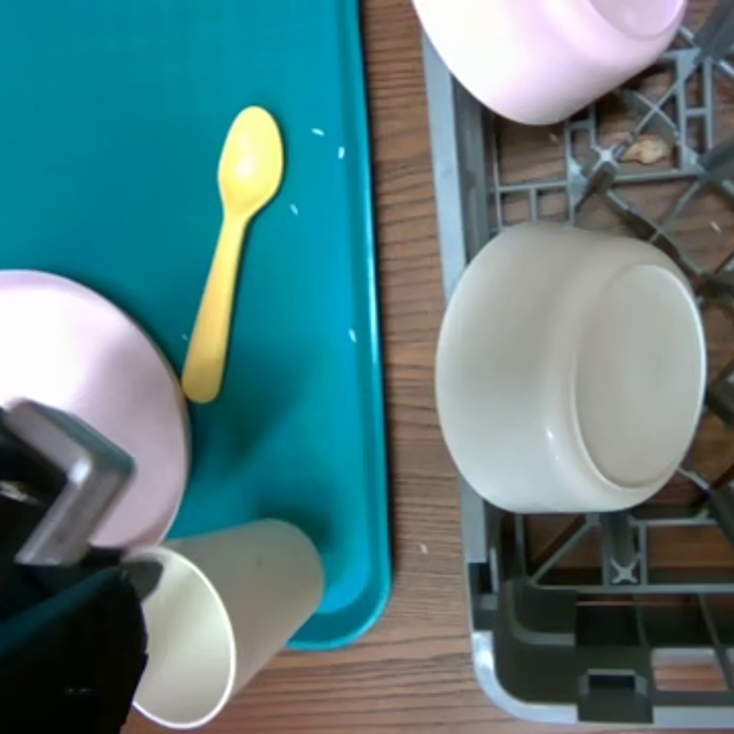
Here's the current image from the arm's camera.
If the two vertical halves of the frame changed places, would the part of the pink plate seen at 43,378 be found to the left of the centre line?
no
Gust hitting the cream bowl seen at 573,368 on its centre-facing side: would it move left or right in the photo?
right
